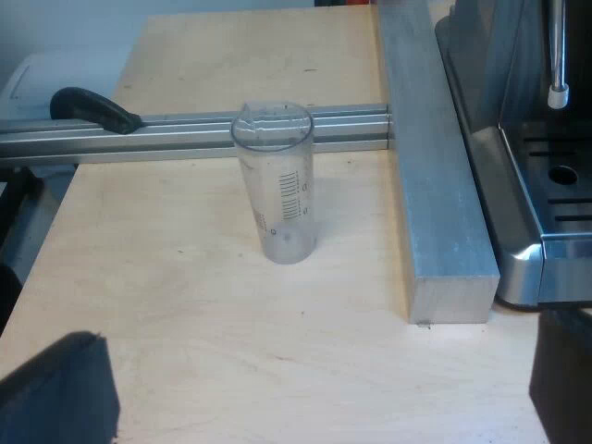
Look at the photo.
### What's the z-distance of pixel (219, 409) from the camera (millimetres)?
roughly 343 mm

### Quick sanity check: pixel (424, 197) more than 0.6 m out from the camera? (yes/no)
no

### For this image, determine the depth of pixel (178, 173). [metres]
roughly 0.493 m

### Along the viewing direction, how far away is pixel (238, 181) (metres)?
roughly 0.480 m

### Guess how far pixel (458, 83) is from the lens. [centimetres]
roughly 46.4 cm

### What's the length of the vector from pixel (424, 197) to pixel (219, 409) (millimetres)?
roughly 192 mm

